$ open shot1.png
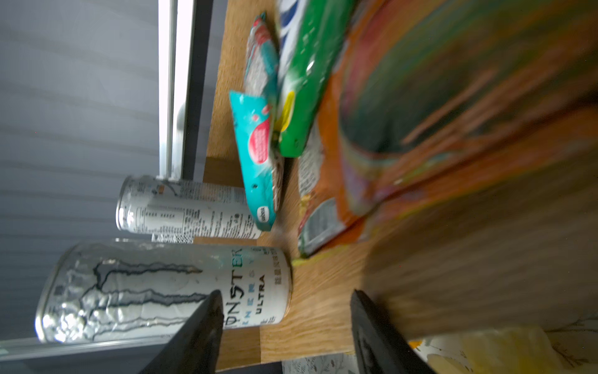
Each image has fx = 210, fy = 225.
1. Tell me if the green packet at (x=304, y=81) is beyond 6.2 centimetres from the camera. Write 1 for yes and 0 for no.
1
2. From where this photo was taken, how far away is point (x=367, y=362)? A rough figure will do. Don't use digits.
Seven centimetres
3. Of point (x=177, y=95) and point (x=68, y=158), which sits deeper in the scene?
Point (x=68, y=158)
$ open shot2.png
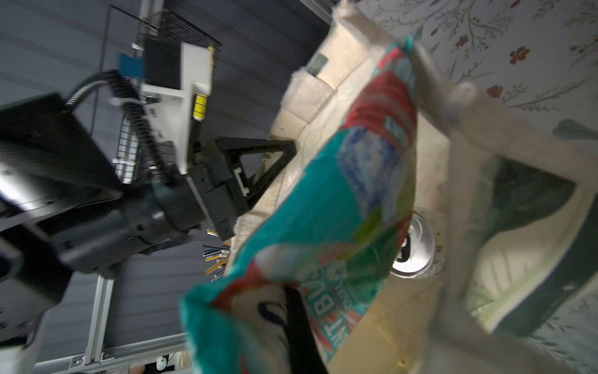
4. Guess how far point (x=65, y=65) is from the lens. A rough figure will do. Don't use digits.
Thirty-seven centimetres
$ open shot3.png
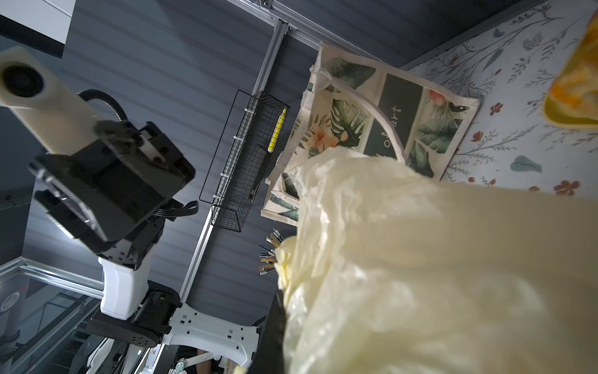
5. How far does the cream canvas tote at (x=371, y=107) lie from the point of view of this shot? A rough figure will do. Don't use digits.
Twenty-eight centimetres
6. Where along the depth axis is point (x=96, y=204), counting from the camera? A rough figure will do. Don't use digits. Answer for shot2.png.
Sixteen centimetres
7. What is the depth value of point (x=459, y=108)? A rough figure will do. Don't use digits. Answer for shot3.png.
Thirty-three centimetres
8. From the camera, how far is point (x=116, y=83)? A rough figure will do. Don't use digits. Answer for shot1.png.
Twenty-five centimetres
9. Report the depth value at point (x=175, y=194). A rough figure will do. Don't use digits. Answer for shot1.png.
Twenty-one centimetres
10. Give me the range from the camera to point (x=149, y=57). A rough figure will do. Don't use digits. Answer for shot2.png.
Fourteen centimetres
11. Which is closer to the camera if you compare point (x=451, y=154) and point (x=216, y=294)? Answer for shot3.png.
Point (x=451, y=154)
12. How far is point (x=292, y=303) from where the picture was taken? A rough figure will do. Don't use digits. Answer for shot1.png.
Sixteen centimetres
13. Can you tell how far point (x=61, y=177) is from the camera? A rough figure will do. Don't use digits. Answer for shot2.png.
Thirteen centimetres
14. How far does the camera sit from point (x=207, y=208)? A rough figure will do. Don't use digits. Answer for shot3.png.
Seventy-four centimetres
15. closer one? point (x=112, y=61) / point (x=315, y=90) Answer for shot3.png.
Point (x=315, y=90)
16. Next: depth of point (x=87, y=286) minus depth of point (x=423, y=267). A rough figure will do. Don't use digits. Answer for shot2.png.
Thirty-five centimetres
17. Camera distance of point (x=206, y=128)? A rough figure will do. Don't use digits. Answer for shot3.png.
Sixty-nine centimetres
